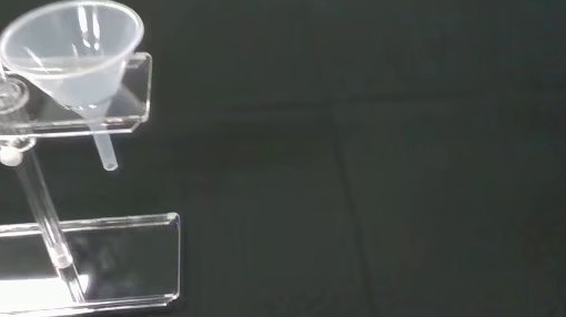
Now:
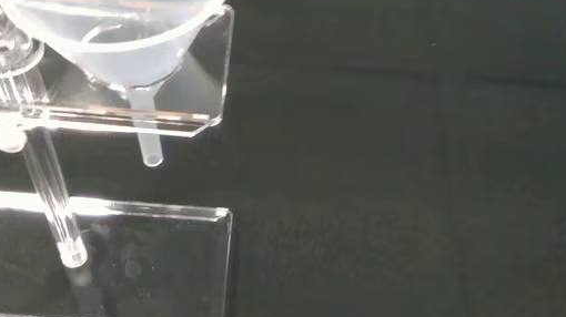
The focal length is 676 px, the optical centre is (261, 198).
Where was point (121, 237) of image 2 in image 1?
[97, 244]
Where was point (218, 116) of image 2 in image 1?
[144, 115]
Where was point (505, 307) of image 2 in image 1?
[389, 252]
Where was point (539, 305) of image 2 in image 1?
[414, 247]
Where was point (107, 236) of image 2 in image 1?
[86, 245]
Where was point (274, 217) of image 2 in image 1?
[212, 215]
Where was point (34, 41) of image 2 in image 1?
[21, 88]
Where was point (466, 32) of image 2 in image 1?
[348, 68]
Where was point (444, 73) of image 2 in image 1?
[333, 99]
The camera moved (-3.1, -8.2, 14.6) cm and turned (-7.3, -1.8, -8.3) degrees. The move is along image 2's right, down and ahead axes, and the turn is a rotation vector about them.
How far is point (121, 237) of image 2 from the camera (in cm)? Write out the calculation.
In image 1: (97, 244)
Lens distortion: small
With the camera's turn undone = (97, 244) rotated by (7.3, 1.8, 8.3) degrees = (120, 136)
Shift in y = 136 − 237 = -101 px
Pixels from centre = 136 − 198 = -62 px
Depth = (focal length × move down − pixels from centre × move ahead) ÷ shift = (676 × (-8.2) − (-62) × 14.6) ÷ (-101) = (-5543.2 − (-905.2)) ÷ (-101) = -4638 ÷ (-101) = 45.9 cm
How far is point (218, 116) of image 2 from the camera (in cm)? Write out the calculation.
In image 1: (144, 115)
Lens distortion: small
With the camera's turn undone = (144, 115) rotated by (7.3, 1.8, 8.3) degrees = (183, 12)
Shift in y = 12 − 116 = -104 px
Pixels from centre = 12 − 198 = -186 px
Depth = (focal length × move down − pixels from centre × move ahead) ÷ shift = (676 × (-8.2) − (-186) × 14.6) ÷ (-104) = (-5543.2 − (-2715.6)) ÷ (-104) = -2827.6 ÷ (-104) = 27.2 cm
